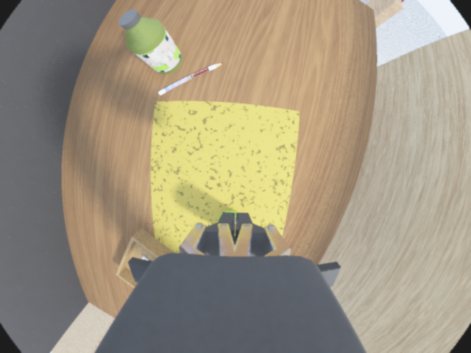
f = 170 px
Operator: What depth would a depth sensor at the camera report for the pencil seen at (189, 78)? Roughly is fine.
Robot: 30 centimeters
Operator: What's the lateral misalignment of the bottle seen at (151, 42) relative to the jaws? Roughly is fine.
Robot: Left by 13 centimeters
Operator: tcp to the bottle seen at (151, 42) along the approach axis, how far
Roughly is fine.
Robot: 9 centimeters
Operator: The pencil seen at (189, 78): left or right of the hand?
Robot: Left
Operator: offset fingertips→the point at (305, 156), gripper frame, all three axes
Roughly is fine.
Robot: Right by 14 centimeters / up by 4 centimeters / forward by 21 centimeters
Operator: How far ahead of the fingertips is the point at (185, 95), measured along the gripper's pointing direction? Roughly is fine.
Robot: 21 centimeters
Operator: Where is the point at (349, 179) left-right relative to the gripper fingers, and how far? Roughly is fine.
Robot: Right by 26 centimeters
